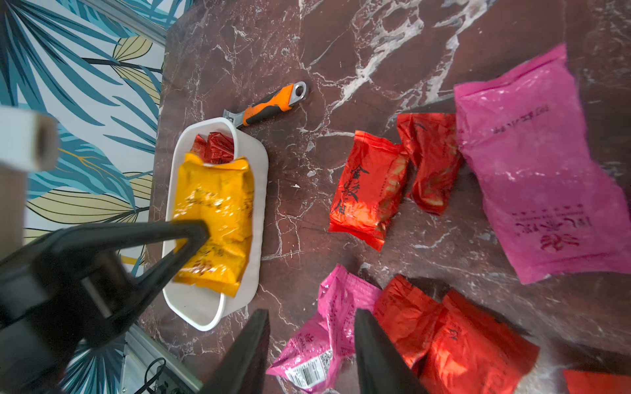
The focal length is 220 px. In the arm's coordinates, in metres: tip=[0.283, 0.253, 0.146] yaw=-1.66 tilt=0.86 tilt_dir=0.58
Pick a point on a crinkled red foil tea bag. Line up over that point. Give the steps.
Crinkled red foil tea bag: at (480, 359)
Spot straight below the gripper: (395, 276)
Gap right in the picture ≈ 0.058 m
Gap up in the picture ≈ -0.039 m
Picture right, in the arm's axes = (cos(yaw), sin(yaw)) = (cos(-1.66), sin(-1.66)) = (-0.089, -0.996)
Picture up, in the arm's axes = (-sin(yaw), cos(yaw)) = (0.996, -0.089)
Move = gap right × picture right + gap up × picture up = 0.058 × (-0.089, -0.996) + (-0.039) × (0.996, -0.089) = (-0.044, -0.054) m
Target = tip + move = (0.283, 0.253) + (-0.044, -0.054) = (0.239, 0.199) m
Distance to move = √((-0.044)² + (-0.054)²) = 0.070 m
Lined up already (within 0.02 m)? 0.070 ≥ 0.02, so no
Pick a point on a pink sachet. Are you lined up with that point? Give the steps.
Pink sachet: at (555, 206)
Spot straight below the gripper: (395, 276)
Gap right in the picture ≈ 0.099 m
Gap up in the picture ≈ 0.050 m
Picture right, in the arm's axes = (cos(yaw), sin(yaw)) = (cos(-1.66), sin(-1.66)) = (-0.089, -0.996)
Picture up, in the arm's axes = (-sin(yaw), cos(yaw)) = (0.996, -0.089)
Move = gap right × picture right + gap up × picture up = 0.099 × (-0.089, -0.996) + 0.050 × (0.996, -0.089) = (0.041, -0.103) m
Target = tip + move = (0.283, 0.253) + (0.041, -0.103) = (0.324, 0.150) m
Distance to move = √(0.041² + (-0.103)²) = 0.111 m
Lined up (within 0.02 m)? 0.111 ≥ 0.02, so no
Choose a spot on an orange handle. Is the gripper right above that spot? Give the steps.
Orange handle: at (272, 104)
Spot straight below the gripper: (395, 276)
Gap right in the picture ≈ -0.143 m
Gap up in the picture ≈ 0.195 m
Picture right, in the arm's axes = (cos(yaw), sin(yaw)) = (cos(-1.66), sin(-1.66)) = (-0.089, -0.996)
Picture up, in the arm's axes = (-sin(yaw), cos(yaw)) = (0.996, -0.089)
Move = gap right × picture right + gap up × picture up = -0.143 × (-0.089, -0.996) + 0.195 × (0.996, -0.089) = (0.207, 0.125) m
Target = tip + move = (0.283, 0.253) + (0.207, 0.125) = (0.490, 0.378) m
Distance to move = √(0.207² + 0.125²) = 0.242 m
Lined up (within 0.02 m)? 0.242 ≥ 0.02, so no
